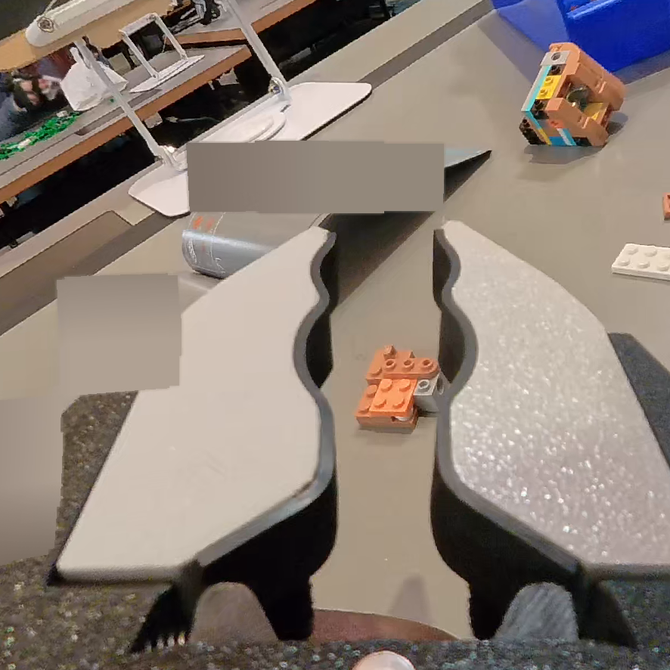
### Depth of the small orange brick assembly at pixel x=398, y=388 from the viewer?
9.4 in

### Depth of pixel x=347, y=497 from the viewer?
8.9 in

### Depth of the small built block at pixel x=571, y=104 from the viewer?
12.2 in

